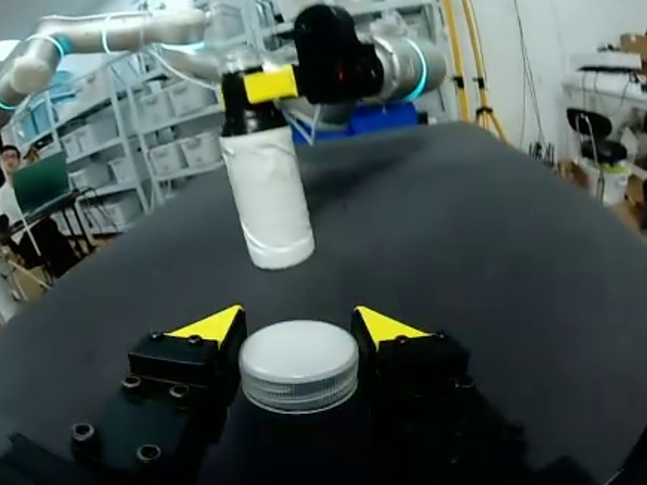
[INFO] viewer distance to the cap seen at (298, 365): 9.0 centimeters
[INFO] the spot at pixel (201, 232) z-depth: 40.6 centimeters
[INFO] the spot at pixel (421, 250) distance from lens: 26.2 centimeters
